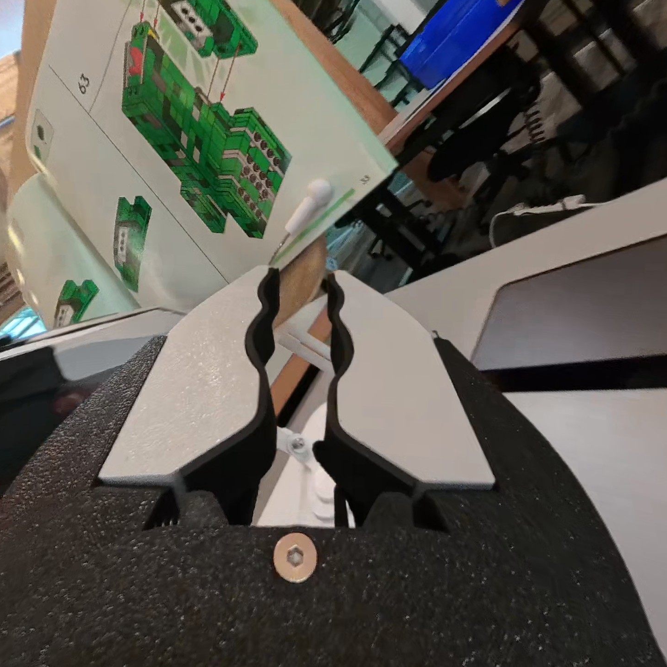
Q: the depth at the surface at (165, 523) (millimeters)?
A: ~63 millimeters
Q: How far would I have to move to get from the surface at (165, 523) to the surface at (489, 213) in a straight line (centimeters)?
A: ~229.8 centimeters
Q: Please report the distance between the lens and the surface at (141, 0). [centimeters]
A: ~14.6 centimeters
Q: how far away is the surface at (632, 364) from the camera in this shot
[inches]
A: ~8.4 inches
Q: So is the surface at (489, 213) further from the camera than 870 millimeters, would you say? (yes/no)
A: yes
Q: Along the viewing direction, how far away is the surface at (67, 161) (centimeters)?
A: ~20.5 centimeters
